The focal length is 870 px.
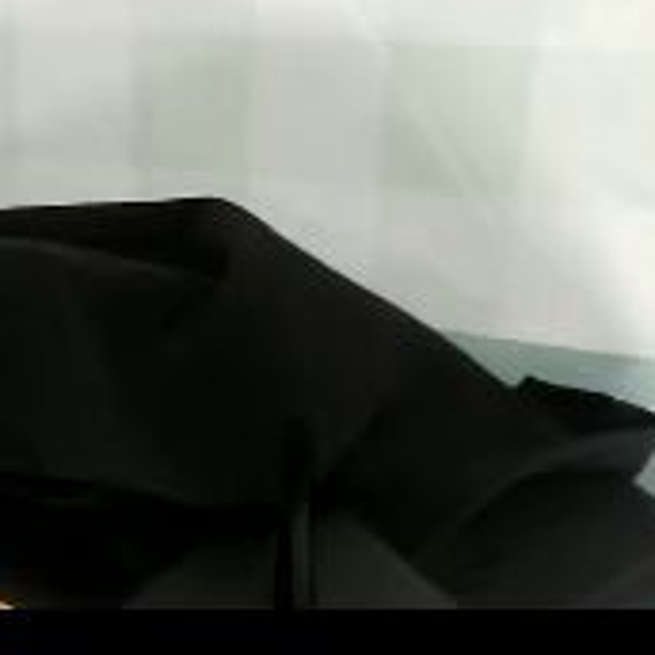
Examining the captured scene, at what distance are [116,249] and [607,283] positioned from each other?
142 millimetres

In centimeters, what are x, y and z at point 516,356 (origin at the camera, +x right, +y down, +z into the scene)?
(5.5, 0.8, 25.7)

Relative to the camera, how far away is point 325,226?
0.857 ft

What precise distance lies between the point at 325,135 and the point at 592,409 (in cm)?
10.9

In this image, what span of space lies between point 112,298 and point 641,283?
0.148 m

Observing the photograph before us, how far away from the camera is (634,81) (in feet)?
0.751

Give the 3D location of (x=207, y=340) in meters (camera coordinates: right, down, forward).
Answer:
(-0.035, 0.004, 0.250)

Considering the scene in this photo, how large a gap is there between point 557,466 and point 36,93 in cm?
19.6

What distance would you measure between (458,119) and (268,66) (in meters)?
0.057

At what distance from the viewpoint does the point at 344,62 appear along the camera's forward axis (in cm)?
24.6

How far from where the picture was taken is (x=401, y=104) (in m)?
0.245

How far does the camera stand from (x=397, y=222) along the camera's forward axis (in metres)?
0.255

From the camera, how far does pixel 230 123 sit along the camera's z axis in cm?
26.0

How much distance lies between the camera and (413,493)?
24.7 centimetres

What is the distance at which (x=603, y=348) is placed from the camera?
0.821 ft

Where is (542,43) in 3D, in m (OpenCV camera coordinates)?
(0.056, -0.074, 0.232)

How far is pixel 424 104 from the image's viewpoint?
0.244 meters
